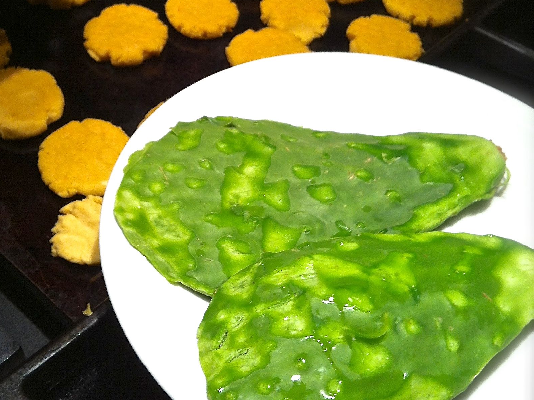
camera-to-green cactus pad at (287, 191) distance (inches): 20.1
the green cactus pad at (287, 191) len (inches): 7.5
